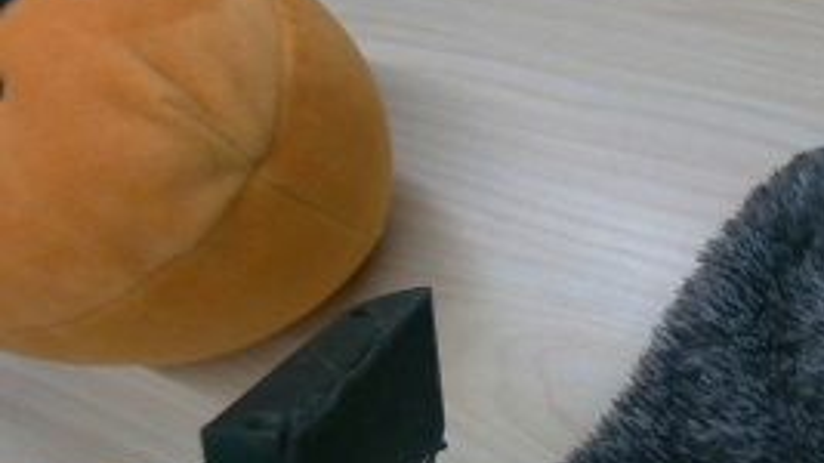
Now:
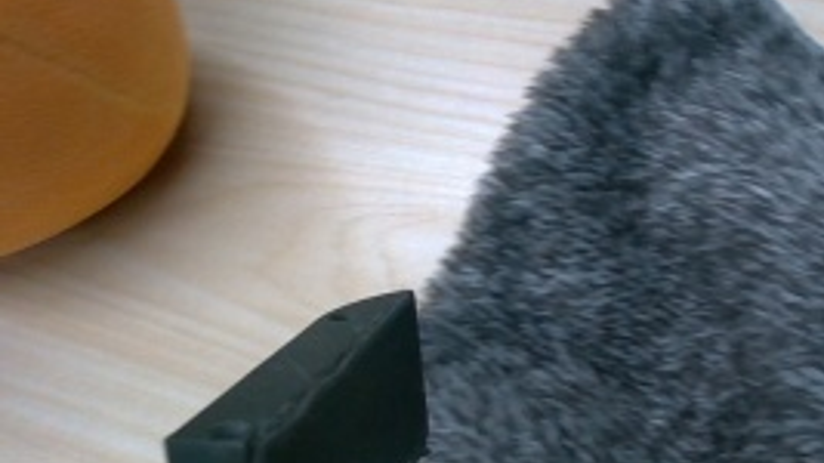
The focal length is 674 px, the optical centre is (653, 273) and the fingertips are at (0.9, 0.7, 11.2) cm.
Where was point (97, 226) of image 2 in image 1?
[300, 325]
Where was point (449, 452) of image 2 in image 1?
out of view
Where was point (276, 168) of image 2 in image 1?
[446, 282]
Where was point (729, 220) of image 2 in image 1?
out of view
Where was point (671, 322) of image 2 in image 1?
out of view
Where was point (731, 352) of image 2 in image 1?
out of view
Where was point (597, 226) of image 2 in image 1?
[758, 386]
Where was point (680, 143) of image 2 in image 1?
out of view
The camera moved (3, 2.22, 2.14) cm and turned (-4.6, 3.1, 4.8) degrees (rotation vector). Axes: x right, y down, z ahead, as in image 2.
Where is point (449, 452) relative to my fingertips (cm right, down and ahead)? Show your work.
Match in image 1: out of view, so can't triangulate
Depth by eye ≈ 13.2 cm
Right of the camera = (x - centre x) × depth / focal length = (449 - 653) × 13.2 / 674 = -4.0 cm
Down from the camera = (y - centre y) × depth / focal length = (452 - 273) × 13.2 / 674 = 3.5 cm
From the fingertips = (right, down, depth) - fingertips = (-4.0, 3.5, 13.2) - (0.9, 0.7, 11.2) = (-4.9, 2.8, 2.0) cm
Between the fingers? no
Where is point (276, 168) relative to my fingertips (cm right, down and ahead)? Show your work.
Match in image 1: (446, 282)
Lens distortion: small
Without the rotation = (446, 282) rotated by (4.6, -3.1, -4.8) degrees = (404, 247)
Shift in x = 404 - 276 = 128 px
Pixels from centre = 404 - 653 = -249 px
Depth = (focal length × move right - pixels from centre × move ahead) / shift = (674 × 3 - (-249) × 2.14) / 128 = (2022 - (-532.86)) / 128 = 2554.86 / 128 = 20.0 cm
Right of the camera = (x - centre x) × depth / focal length = (276 - 653) × 20.0 / 674 = -11.2 cm
Down from the camera = (y - centre y) × depth / focal length = (168 - 273) × 20.0 / 674 = -3.1 cm
From the fingertips = (right, down, depth) - fingertips = (-11.2, -3.1, 20.0) - (0.9, 0.7, 11.2) = (-12.1, -3.8, 8.8) cm
Between the fingers? no
